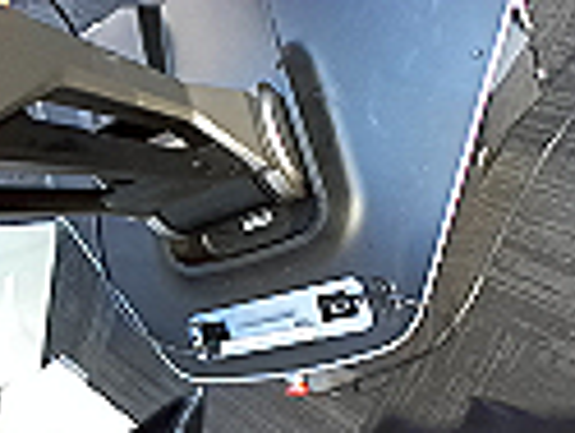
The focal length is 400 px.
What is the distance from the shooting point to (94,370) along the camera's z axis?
3.025ft

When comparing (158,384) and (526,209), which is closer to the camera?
(526,209)

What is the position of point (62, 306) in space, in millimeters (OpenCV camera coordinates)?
(-559, 223, 962)

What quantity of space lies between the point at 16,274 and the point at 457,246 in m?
0.894

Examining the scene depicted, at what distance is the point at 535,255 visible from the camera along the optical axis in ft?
2.047

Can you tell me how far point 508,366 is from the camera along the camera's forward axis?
2.094ft

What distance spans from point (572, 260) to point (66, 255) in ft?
3.317

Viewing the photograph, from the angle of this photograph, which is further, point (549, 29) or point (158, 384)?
point (158, 384)

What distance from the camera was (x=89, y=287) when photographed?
931 millimetres

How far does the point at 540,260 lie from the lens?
0.622 meters

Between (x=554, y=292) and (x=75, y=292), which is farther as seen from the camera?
(x=75, y=292)

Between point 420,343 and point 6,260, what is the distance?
83.8 cm

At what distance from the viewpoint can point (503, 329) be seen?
640mm

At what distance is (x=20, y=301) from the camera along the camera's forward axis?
2.878ft

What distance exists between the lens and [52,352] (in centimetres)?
97.8

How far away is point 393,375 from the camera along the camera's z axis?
700 millimetres

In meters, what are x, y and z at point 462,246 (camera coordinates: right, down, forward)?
(0.281, 0.048, 0.662)

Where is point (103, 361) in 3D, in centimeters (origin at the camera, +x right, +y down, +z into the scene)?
(-43.0, 33.9, 91.0)

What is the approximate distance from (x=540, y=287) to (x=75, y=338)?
97.2 centimetres

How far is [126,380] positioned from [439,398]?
0.651m

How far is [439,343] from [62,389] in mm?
810
